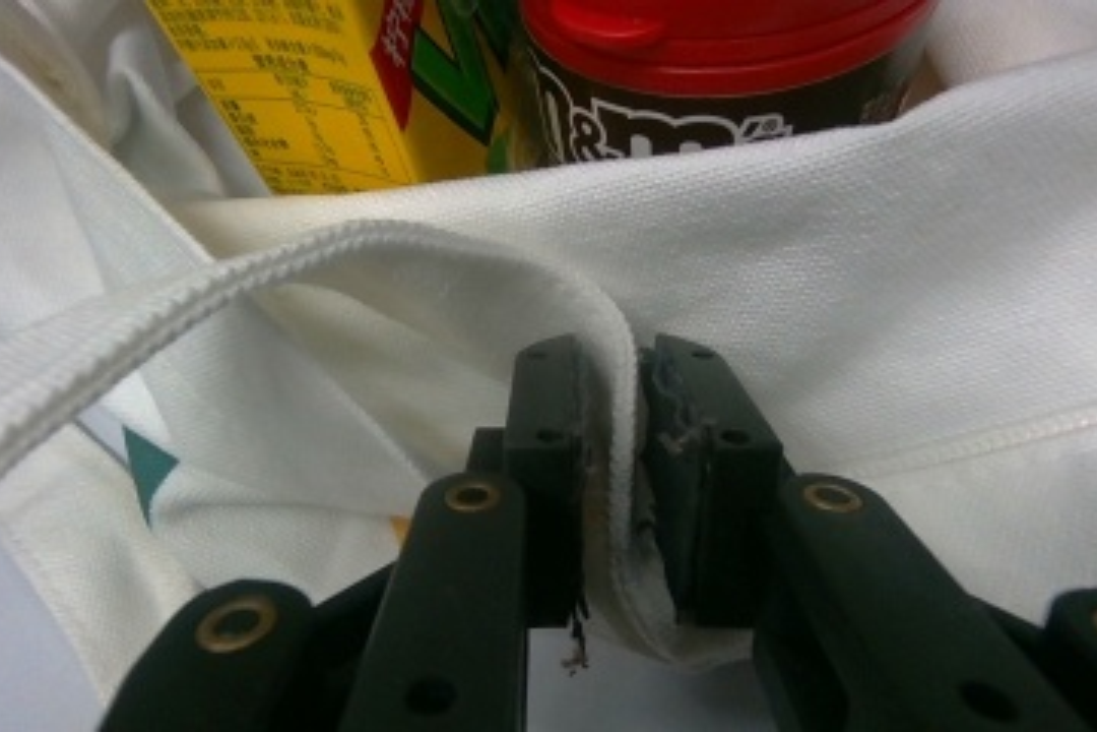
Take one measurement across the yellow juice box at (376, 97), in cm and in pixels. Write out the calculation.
Actual size ≈ 5.2 cm
Endpoints: (211, 97), (504, 97)
Apparent size = 504 - 211 = 293 px
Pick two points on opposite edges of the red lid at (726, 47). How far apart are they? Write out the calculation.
Actual size ≈ 4.8 cm
Endpoints: (540, 47), (894, 47)
Apparent size = 894 - 540 = 354 px
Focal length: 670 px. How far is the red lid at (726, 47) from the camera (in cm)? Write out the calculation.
Distance = focal length * actual size / apparent size = 670 * 4.8 / 354 = 9.1 cm
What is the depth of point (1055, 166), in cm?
9.8
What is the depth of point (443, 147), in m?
0.116
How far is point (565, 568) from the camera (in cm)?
7.6
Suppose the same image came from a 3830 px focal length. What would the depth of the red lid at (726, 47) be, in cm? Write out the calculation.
Distance = focal length * actual size / apparent size = 3830 * 4.8 / 354 = 51.9 cm
